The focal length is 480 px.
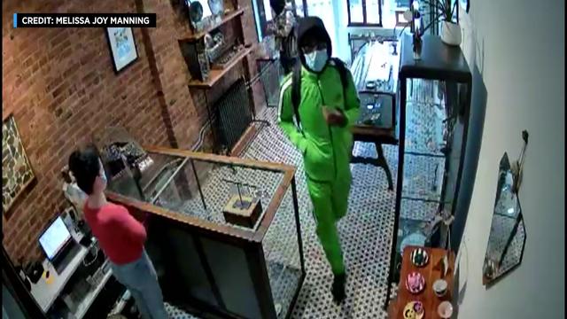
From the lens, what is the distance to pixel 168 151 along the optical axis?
356 cm

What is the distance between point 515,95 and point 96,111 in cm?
299

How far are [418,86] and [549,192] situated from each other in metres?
2.02

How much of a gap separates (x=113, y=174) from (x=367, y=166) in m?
2.44

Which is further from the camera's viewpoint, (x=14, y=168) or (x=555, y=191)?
(x=14, y=168)

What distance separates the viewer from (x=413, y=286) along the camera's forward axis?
8.13 ft

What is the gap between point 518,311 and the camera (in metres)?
1.27

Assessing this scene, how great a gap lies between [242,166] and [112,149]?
115 centimetres

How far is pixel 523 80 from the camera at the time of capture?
1340 millimetres

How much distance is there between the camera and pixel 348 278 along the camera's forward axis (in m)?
3.60

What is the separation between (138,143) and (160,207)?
3.66 feet

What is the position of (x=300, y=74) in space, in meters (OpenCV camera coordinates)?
(0.10, -0.51, 2.92)

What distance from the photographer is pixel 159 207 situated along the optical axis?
118 inches

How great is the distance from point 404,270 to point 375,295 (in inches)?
36.6

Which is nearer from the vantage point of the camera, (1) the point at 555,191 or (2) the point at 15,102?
(1) the point at 555,191

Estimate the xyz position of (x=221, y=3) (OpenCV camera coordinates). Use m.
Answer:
(-0.65, -1.62, 4.99)

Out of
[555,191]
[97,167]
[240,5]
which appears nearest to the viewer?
[555,191]

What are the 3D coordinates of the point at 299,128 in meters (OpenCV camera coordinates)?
(0.10, -0.20, 3.14)

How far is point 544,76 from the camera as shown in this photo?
1104 mm

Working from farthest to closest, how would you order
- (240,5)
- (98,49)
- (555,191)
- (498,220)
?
(240,5), (98,49), (498,220), (555,191)

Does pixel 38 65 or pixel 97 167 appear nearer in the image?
pixel 97 167

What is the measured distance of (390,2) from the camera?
670 cm

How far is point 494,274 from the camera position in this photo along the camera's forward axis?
161 centimetres
